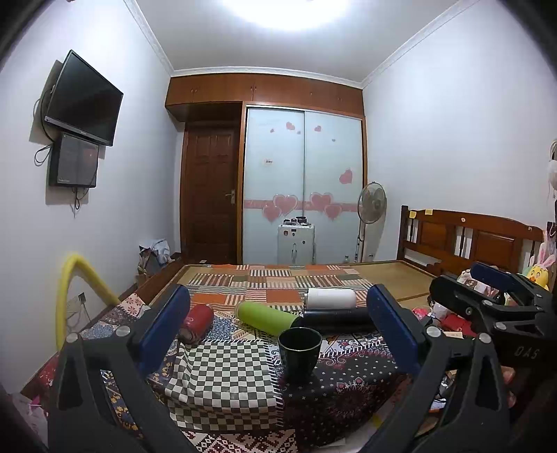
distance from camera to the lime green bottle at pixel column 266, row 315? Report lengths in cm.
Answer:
It's 45.8 centimetres away.
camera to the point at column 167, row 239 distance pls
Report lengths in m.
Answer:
2.574 metres, roughly.
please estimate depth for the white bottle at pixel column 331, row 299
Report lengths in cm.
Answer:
About 51.1 centimetres from the camera.
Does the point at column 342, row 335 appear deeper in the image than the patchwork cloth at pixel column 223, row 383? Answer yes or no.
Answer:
Yes
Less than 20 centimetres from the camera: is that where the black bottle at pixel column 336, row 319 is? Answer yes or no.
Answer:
No
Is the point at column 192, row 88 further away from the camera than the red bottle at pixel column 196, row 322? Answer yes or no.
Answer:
Yes
